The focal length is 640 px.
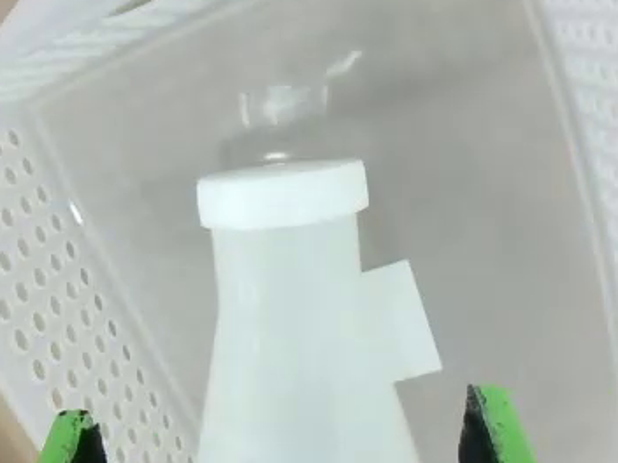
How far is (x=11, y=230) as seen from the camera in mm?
205

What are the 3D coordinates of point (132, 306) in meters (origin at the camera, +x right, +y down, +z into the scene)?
(-0.072, 0.030, 0.252)

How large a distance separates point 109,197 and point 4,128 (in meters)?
0.049

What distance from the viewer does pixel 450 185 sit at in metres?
0.227

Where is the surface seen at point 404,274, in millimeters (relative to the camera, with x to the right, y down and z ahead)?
(36, 16, 239)

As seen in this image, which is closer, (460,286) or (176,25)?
(176,25)

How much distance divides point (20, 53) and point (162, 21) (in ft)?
0.208

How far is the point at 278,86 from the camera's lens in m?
0.220

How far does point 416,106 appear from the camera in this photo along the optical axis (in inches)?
8.58

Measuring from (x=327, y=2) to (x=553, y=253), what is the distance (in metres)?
0.124

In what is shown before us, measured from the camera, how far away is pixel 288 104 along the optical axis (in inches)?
8.72

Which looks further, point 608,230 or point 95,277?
point 95,277

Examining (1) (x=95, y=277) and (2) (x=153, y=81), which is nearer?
(2) (x=153, y=81)

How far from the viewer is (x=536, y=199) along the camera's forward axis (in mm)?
226

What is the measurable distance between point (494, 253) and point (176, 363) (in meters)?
0.137

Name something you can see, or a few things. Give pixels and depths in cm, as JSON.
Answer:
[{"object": "flask", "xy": [306, 414], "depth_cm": 19.1}]

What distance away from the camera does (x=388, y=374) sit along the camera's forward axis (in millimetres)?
255

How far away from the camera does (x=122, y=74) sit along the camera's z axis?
222 millimetres
